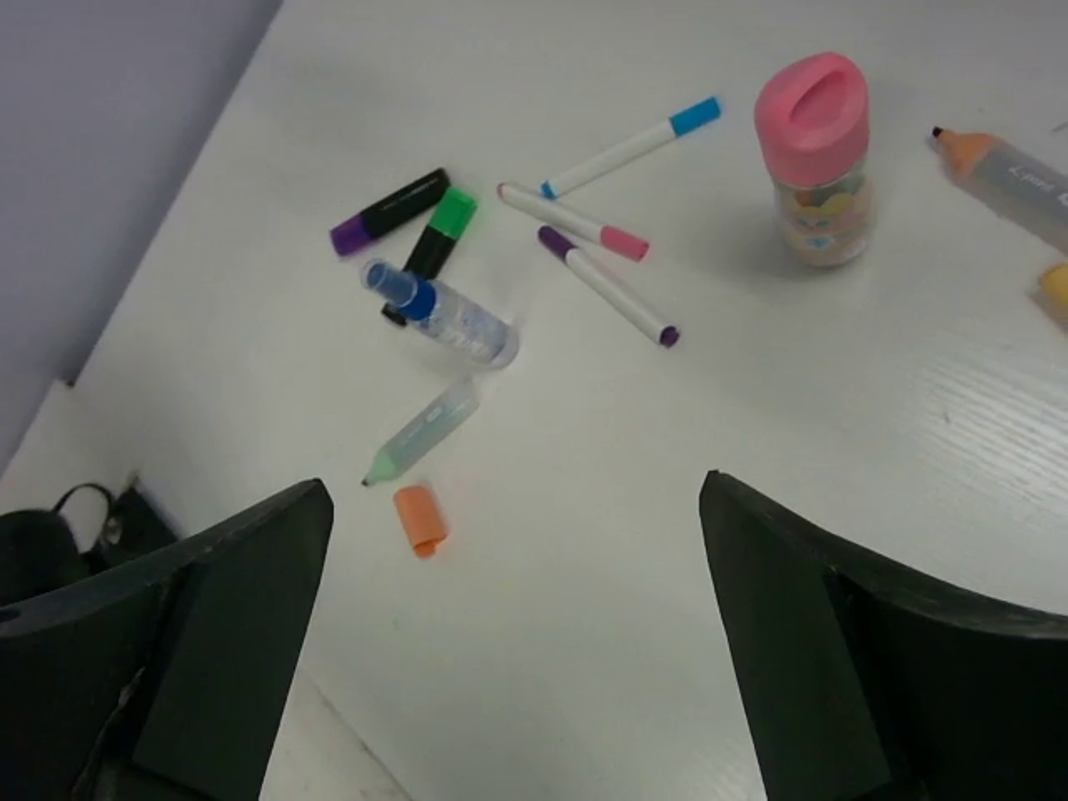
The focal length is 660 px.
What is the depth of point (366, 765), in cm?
41.8
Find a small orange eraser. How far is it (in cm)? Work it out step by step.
Position in the image: (418, 508)
Edges: (408, 488), (435, 551)
Apparent span = √((435 - 408)² + (551 - 488)²) = 69 px
Physical span ≈ 4.4 cm
Distance = focal length × physical span / apparent span = 660 × 4.4 / 69 = 42.1 cm
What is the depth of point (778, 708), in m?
0.103
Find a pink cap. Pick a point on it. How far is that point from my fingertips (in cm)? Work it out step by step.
Where the fingertips would meet: pixel (514, 491), depth ≈ 14.9 cm
Pink cap: pixel (810, 115), depth ≈ 24.8 cm
Ahead = object depth - fingertip depth = 24.8 - 14.9 = 9.9 cm
Right of the fingertips ≈ 10.9 cm
Down from the fingertips ≈ -12.9 cm
Distance = √(ahead² + right² + down²) = √(9.9² + 10.9² + (-12.9)²) = 19.6 cm
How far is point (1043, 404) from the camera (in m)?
0.298
